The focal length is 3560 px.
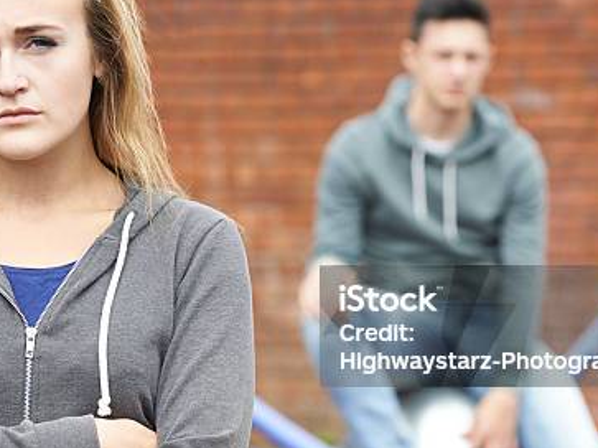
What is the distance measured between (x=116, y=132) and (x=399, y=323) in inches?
143

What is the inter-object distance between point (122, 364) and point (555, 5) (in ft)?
29.8

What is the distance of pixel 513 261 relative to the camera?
29.4ft

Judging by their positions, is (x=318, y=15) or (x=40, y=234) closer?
(x=40, y=234)

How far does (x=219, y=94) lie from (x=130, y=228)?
31.3 feet

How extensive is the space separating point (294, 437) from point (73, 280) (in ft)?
19.1

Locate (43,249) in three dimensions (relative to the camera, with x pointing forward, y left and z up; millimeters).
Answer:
(4190, 301, -30)

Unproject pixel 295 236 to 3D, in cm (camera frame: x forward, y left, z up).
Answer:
(1367, 1, -5)

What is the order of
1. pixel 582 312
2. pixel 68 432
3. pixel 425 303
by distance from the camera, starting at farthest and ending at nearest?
1. pixel 582 312
2. pixel 425 303
3. pixel 68 432

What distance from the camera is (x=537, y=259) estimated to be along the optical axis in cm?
898

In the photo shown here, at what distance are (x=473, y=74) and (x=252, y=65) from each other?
4283 millimetres

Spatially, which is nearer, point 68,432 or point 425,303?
point 68,432

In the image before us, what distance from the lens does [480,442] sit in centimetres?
851

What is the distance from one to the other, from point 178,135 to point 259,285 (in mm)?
666

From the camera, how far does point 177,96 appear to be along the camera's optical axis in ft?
45.4

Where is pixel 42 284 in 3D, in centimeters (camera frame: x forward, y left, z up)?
(412, 30, -7)

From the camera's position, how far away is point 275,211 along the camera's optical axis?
13681 mm

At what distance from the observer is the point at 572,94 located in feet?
42.8

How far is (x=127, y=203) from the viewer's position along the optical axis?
431 cm

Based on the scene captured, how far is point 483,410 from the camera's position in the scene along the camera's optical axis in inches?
331

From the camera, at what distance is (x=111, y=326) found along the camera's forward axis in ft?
13.3

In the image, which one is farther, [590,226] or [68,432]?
[590,226]

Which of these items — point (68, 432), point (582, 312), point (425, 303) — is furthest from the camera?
point (582, 312)
